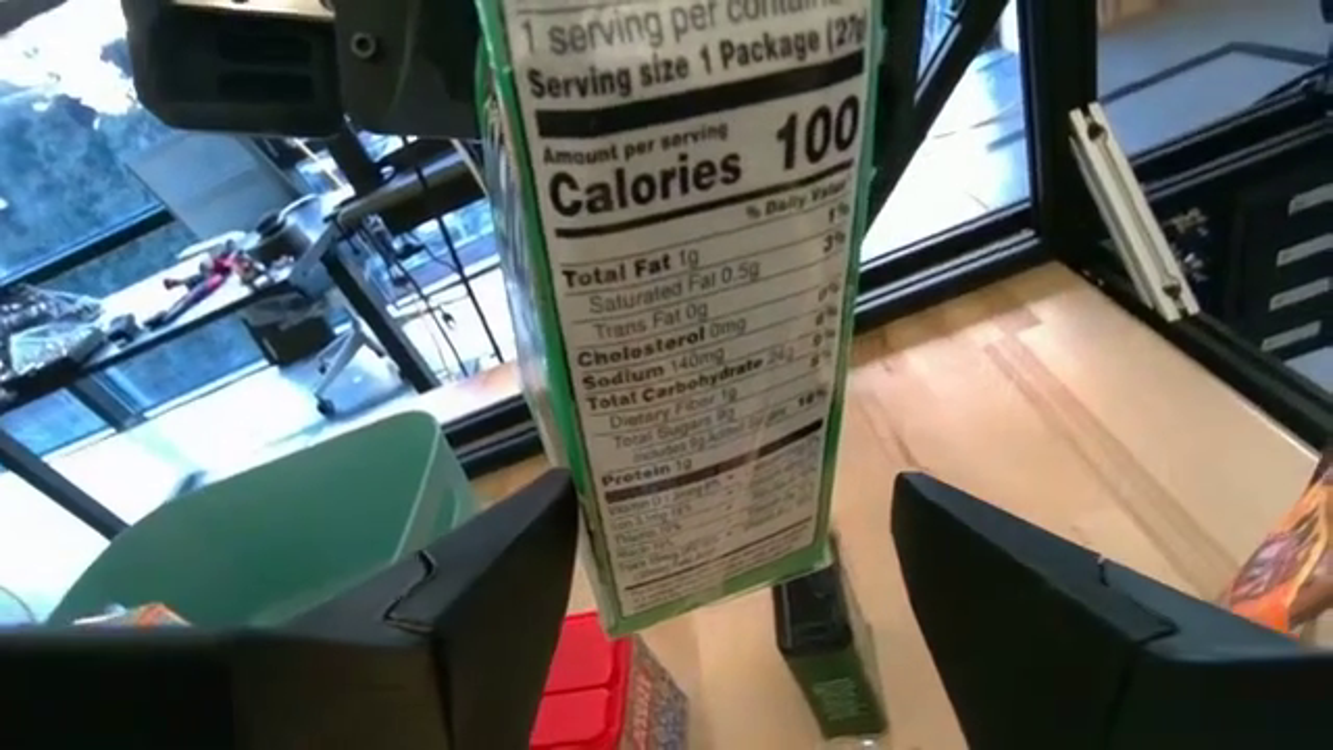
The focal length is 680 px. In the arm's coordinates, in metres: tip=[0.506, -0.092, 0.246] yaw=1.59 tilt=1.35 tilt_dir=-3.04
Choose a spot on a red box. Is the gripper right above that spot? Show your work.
Red box: at (613, 705)
Where the gripper would land: below the image
Error right in the image: about -0.100 m
Error up in the image: about 0.079 m
Image right, in the arm's axes = (cos(yaw), sin(yaw)) = (cos(1.59), sin(1.59)) = (-0.019, 1.000)
Image up, in the arm's axes = (-sin(yaw), cos(yaw)) = (-1.000, -0.019)
Move = error right * image right + error up * image up = -0.100 * (-0.019, 1.000) + 0.079 * (-1.000, -0.019) = (-0.077, -0.102) m
Target = tip + move = (0.506, -0.092) + (-0.077, -0.102) = (0.429, -0.194) m
Length of the move = sqrt((-0.077)^2 + (-0.102)^2) = 0.128 m
Lined up (within 0.02 m)? 0.128 >= 0.02, so no
